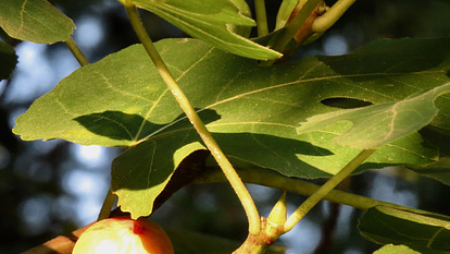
Between the sunlit leaf at (250,108) and the leaf stalk at (326,189), the one lying at greater depth is the sunlit leaf.
